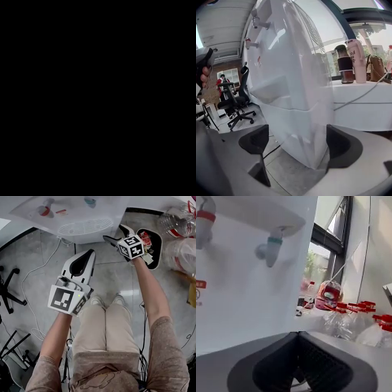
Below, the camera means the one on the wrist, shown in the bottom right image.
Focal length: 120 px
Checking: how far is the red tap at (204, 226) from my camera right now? About 11.6 cm.
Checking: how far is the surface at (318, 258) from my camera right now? About 135.7 cm.
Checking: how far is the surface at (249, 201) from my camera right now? About 15.6 cm.
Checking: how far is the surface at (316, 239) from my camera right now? About 107.3 cm.
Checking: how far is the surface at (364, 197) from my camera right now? About 114.1 cm.
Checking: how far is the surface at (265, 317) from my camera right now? About 25.1 cm.
